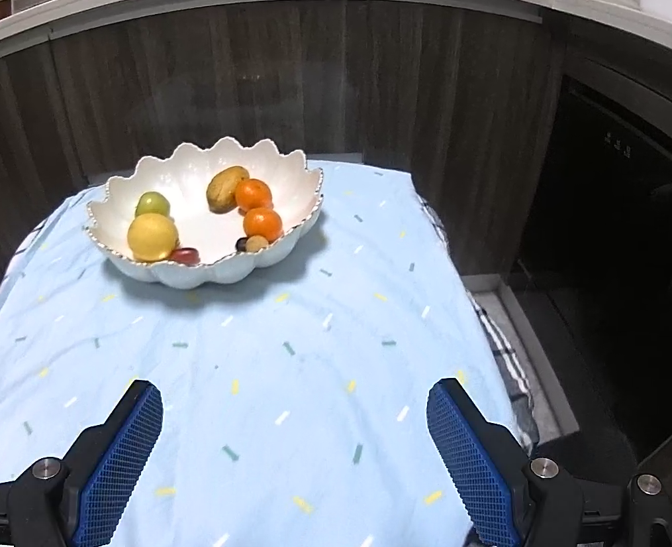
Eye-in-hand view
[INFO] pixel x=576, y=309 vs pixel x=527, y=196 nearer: Pixel x=576, y=309
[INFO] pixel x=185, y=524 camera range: 23 centimeters
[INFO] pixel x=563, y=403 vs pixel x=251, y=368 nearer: Pixel x=251, y=368
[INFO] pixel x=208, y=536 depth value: 22 centimeters
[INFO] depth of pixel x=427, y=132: 77 centimeters
